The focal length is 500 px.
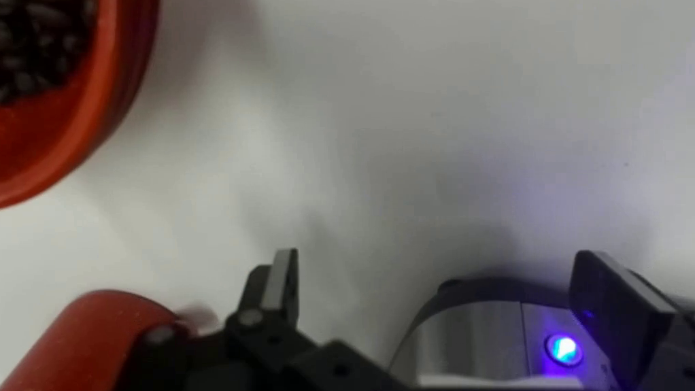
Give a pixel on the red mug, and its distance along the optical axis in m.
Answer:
[66,368], 0.205 m

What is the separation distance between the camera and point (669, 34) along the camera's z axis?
138 mm

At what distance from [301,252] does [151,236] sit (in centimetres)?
6.9

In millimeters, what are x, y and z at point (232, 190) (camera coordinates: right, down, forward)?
(-45, -2, 197)

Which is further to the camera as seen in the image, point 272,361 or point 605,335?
point 605,335

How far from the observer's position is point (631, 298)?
0.130 meters

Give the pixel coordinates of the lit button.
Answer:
(564, 349)

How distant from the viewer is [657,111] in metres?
0.150

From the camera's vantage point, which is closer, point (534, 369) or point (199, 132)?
point (534, 369)

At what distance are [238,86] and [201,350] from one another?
9.5 centimetres

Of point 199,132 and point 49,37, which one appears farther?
point 199,132

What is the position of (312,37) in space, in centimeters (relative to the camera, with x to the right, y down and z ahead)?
(-1.1, -4.9, 15.6)

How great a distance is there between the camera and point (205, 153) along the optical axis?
0.189 m

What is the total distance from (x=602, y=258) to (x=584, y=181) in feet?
0.096

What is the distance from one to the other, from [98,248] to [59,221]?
0.82 inches

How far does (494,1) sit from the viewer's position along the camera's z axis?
0.464ft

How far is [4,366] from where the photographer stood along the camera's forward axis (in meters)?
0.310

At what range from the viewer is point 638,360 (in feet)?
0.421

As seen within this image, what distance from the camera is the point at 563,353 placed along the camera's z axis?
15.9 cm
